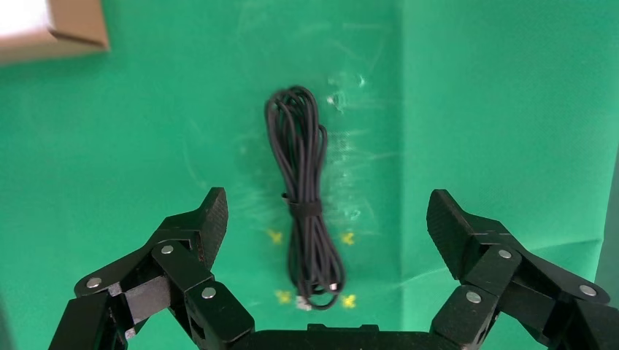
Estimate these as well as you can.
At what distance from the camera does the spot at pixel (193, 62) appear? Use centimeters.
Its depth is about 25.4 cm.

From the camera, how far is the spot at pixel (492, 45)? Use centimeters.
Approximately 22.2 cm.

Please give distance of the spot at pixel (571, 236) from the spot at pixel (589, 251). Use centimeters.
Estimated: 1.9 cm.

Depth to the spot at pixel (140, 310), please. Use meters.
The camera is 0.101 m from the spot at pixel (140, 310).

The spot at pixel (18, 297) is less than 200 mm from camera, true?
Nope.

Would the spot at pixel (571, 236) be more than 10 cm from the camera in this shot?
Yep.

